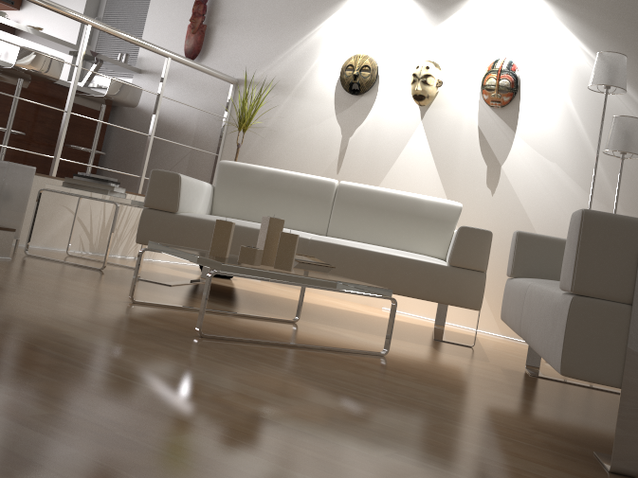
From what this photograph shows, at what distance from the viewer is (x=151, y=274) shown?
4.93 m

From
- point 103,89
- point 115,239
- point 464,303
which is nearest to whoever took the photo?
point 464,303

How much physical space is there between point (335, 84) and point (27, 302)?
3.61m

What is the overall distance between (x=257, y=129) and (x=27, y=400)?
193 inches

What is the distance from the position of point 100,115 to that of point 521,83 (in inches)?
130

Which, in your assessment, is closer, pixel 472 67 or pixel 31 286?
pixel 31 286

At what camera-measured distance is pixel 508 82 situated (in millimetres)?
5244

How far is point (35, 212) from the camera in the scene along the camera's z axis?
4599 millimetres

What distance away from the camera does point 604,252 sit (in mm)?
1940

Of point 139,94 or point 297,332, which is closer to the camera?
point 297,332

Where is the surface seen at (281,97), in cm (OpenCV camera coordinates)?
(-29, -108, 628)

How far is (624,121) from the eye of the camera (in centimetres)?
424

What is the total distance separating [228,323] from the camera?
333 cm

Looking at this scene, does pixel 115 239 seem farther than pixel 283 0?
No

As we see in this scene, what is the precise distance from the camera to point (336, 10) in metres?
6.09

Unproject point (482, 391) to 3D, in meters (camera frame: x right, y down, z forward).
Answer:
(0.53, 0.49, 2.80)

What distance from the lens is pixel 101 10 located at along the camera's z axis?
7.70m

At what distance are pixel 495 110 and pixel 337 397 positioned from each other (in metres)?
3.52

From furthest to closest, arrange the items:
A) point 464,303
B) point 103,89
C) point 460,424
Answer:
point 103,89, point 464,303, point 460,424

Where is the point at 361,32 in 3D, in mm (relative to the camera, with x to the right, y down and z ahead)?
(312, -1510, 5948)

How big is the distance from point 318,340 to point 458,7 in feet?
10.3

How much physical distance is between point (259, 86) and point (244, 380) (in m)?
4.48

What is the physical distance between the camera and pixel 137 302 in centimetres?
339
